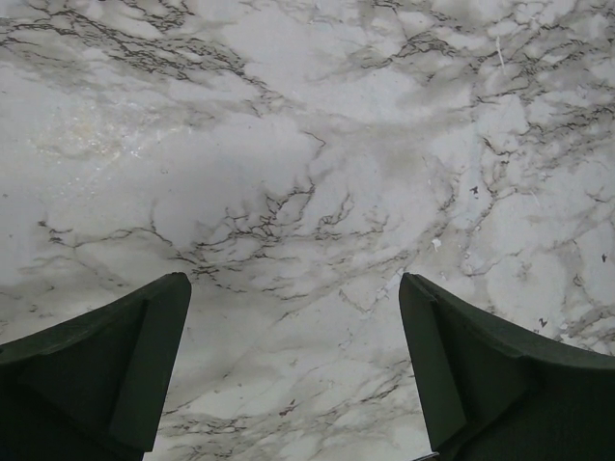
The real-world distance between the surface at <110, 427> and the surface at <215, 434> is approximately 175 mm.
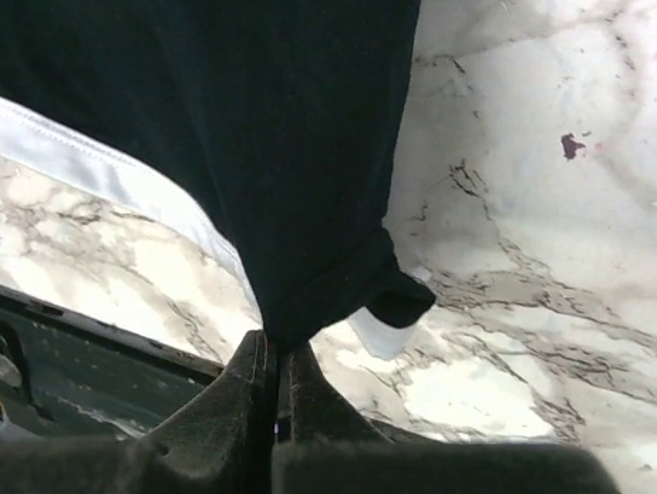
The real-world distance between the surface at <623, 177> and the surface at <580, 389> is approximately 81 mm.
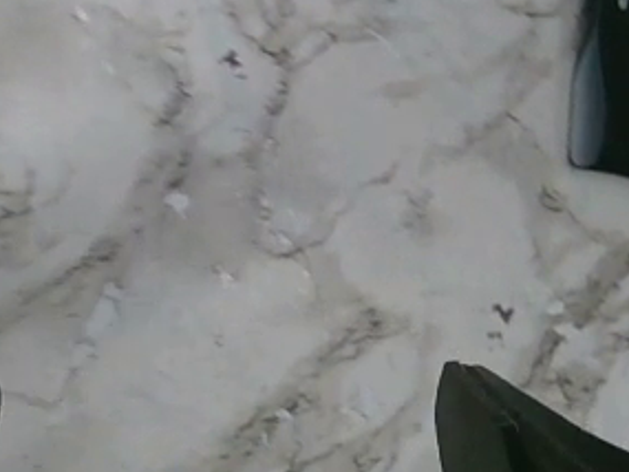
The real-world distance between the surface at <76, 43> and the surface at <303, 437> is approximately 142 mm.
